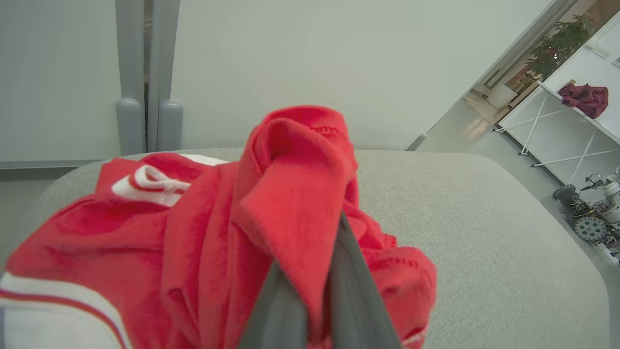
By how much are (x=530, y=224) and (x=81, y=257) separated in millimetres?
716

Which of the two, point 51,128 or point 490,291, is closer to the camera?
point 490,291

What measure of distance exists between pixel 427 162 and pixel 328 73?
30.9 centimetres

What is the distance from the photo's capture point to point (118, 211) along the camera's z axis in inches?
4.87

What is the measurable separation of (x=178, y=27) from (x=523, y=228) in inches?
29.38

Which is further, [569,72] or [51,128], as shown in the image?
[569,72]

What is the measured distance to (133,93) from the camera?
423 millimetres

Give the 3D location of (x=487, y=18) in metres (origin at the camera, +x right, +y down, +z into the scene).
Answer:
(0.502, -0.438, 0.645)

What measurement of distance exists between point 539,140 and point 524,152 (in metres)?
0.198

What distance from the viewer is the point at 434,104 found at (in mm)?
891

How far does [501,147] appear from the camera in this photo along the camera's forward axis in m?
2.710

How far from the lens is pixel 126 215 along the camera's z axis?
12.6 cm

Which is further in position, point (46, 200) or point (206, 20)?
point (206, 20)

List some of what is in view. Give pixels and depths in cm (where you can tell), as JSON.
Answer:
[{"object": "seat", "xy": [484, 233], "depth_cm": 38.3}, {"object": "white shelf", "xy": [587, 118]}]

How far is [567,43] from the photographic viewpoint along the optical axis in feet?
9.743

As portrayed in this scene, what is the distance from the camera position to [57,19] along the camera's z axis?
0.302 metres

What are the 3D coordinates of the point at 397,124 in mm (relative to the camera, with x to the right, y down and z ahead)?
(331, -182, 889)

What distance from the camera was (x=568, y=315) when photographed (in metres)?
0.351
